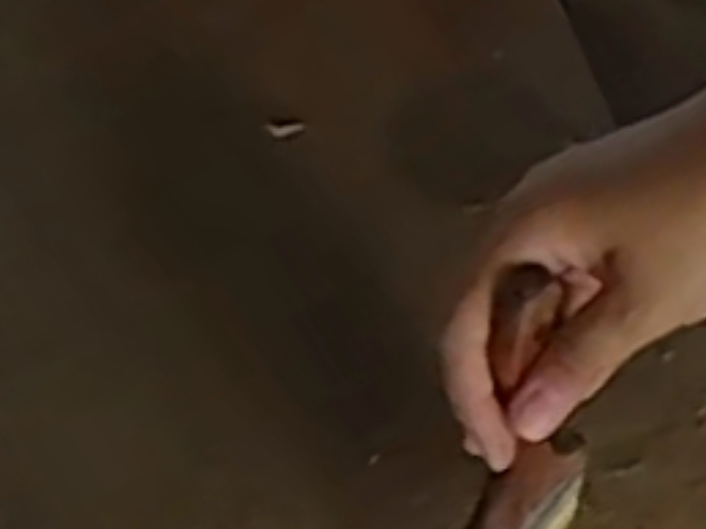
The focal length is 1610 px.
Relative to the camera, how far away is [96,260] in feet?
2.35

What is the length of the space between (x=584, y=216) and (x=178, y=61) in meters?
0.36

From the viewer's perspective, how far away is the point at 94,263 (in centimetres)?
71.6

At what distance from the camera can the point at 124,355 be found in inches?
26.98

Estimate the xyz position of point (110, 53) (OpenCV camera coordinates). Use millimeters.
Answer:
(-115, -101, 781)

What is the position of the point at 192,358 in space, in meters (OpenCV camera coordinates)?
(-0.067, 0.040, 0.683)

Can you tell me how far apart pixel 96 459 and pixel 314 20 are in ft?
0.82

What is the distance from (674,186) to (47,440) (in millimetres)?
320

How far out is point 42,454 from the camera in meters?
0.66

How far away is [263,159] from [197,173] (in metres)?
0.03

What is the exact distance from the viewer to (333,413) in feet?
2.19

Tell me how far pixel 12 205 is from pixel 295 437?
0.18m

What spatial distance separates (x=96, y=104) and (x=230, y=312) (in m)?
0.13

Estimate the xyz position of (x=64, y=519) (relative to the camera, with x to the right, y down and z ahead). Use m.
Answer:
(-0.113, 0.100, 0.642)

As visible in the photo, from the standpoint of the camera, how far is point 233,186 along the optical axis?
0.73 meters

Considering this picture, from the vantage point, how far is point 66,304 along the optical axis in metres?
0.71

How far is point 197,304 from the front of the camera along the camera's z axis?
2.288ft

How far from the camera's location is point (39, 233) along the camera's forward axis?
0.73 meters
